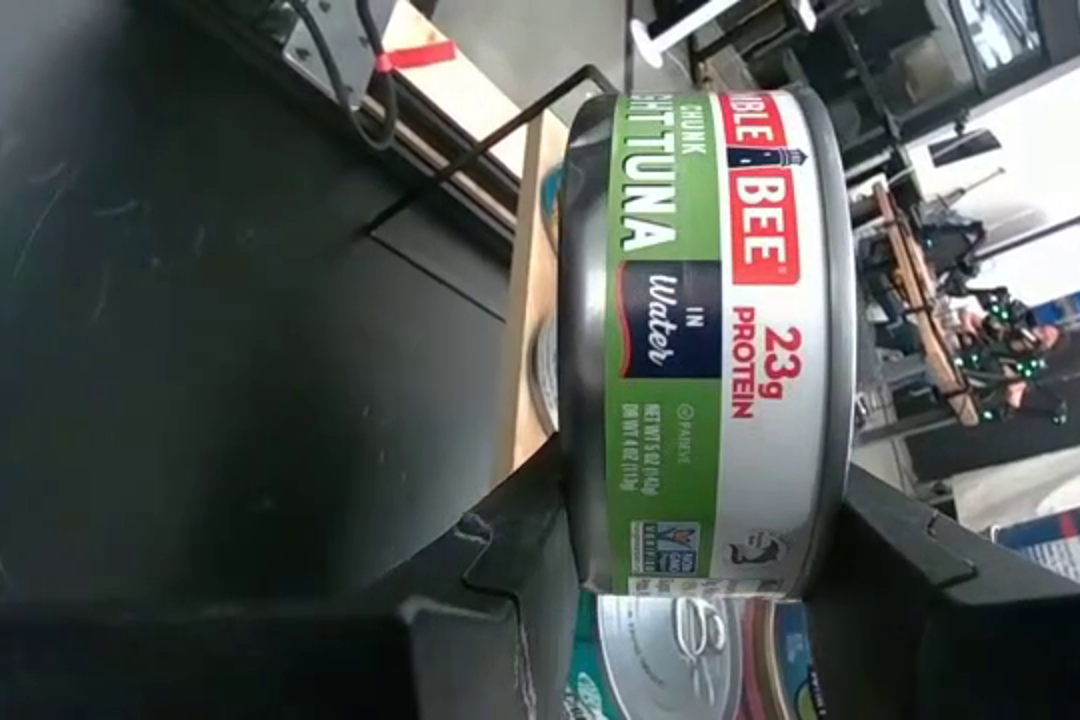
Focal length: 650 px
> Can you tell how far the tuna can located at <707, 271> is from the camera (inches)? Number only.
2.9
> How long is the tuna can located at <707, 271>, measured along its longest visible side (inches)? Number only.
2.6
> is the tuna can located at <707, 271> thinner than 0.54 inches across
nope
